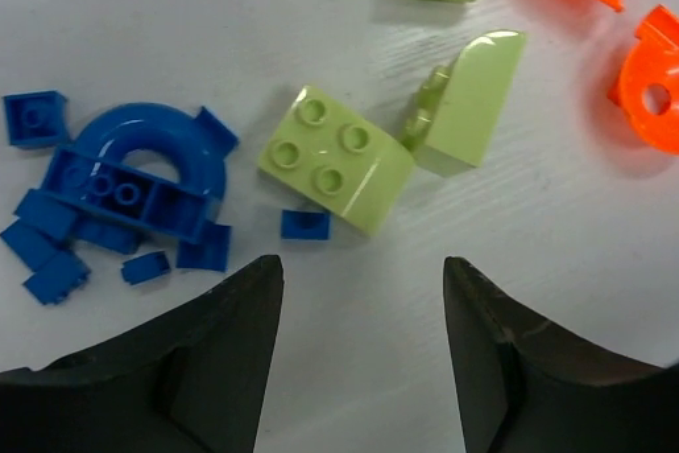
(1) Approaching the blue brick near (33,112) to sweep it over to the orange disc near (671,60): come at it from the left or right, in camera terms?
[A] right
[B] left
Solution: B
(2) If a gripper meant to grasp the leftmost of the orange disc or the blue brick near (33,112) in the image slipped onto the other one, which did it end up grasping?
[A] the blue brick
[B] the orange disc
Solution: B
